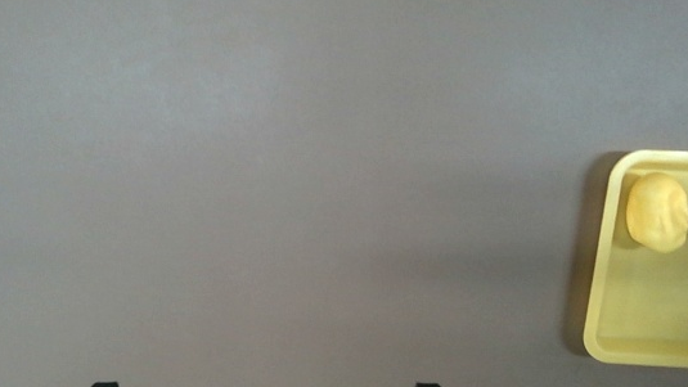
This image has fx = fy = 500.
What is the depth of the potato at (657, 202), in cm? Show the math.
Actual span ≈ 8.9 cm
Endpoints: (657, 172), (657, 251)
Apparent span = 251 − 172 = 79 px
Distance = focal length × actual span ÷ apparent span = 500 × 8.9 ÷ 79 = 56.3 cm
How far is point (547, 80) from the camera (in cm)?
57.8
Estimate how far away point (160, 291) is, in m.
0.668
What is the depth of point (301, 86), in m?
0.602
